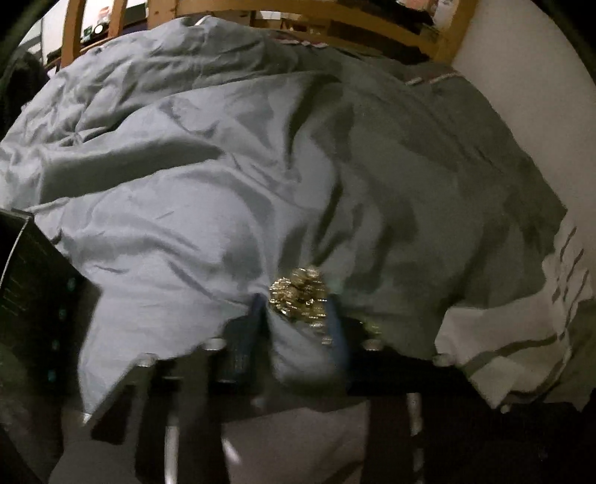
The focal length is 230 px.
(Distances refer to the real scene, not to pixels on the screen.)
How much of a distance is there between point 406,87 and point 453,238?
358 millimetres

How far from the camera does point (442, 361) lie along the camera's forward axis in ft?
0.208

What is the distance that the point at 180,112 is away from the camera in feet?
0.505

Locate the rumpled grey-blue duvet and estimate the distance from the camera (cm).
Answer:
(179, 193), 12.9 cm

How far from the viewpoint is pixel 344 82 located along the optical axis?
297 millimetres

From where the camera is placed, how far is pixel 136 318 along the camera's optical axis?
0.307 ft

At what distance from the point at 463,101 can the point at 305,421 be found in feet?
2.197

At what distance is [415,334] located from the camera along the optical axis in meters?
0.122

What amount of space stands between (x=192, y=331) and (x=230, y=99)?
19.2cm

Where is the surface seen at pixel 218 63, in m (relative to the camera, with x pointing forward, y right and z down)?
(0.187, -0.087, -0.208)

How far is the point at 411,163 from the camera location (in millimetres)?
176

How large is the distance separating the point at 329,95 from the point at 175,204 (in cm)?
23.2

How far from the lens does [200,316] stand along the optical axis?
0.102 meters

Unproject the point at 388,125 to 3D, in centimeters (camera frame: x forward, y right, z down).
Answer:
(23.0, 11.1, -14.6)

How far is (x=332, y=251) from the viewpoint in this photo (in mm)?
129

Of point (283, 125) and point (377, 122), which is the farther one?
point (377, 122)

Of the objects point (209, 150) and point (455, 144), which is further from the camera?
point (455, 144)

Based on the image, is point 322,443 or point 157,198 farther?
point 157,198
